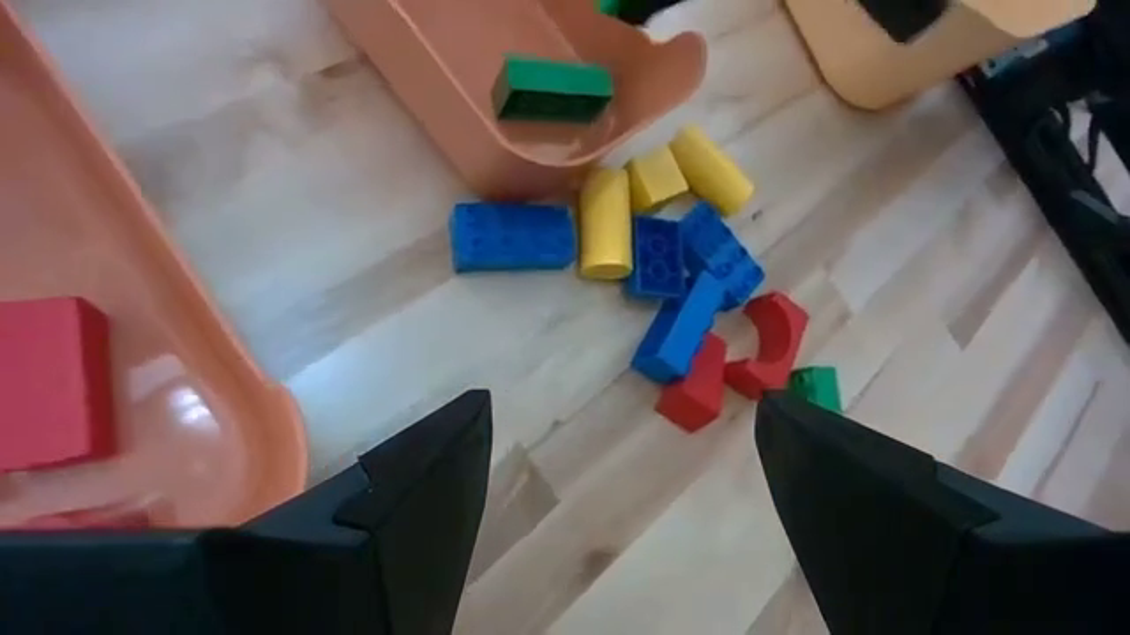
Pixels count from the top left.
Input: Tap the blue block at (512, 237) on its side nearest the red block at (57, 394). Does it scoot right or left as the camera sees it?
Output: Right.
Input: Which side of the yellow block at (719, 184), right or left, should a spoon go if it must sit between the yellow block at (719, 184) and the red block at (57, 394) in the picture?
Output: Left.
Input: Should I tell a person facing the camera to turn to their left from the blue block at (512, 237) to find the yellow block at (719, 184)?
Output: Yes.
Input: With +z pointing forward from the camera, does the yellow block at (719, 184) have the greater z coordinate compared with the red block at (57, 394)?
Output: Yes.
